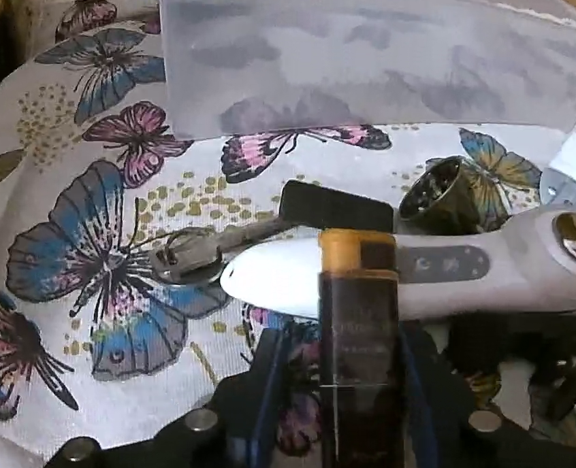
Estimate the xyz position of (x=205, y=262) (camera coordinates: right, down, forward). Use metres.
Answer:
(-0.028, 0.010, 0.139)

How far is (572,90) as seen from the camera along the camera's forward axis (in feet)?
0.67

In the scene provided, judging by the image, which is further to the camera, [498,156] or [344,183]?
[498,156]

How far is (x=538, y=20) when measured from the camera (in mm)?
160

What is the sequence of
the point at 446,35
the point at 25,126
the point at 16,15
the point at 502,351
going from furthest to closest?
the point at 16,15 > the point at 25,126 > the point at 446,35 > the point at 502,351

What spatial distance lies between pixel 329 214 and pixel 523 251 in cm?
7.3

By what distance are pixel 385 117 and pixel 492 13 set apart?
75 mm

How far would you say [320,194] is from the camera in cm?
16.5

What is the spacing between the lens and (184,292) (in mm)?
137

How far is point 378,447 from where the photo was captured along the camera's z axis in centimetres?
9.6

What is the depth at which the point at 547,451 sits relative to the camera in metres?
0.06

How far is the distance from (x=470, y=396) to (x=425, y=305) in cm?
4.9

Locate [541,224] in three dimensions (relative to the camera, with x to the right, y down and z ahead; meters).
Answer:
(0.089, -0.003, 0.128)

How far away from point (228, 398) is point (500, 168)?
0.584ft

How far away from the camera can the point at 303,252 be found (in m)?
0.13

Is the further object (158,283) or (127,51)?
(127,51)

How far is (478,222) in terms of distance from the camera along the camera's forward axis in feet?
0.53

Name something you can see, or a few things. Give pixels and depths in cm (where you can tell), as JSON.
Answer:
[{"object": "black key fob", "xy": [338, 209], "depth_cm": 16.1}, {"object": "clear plastic bin", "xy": [372, 63]}]
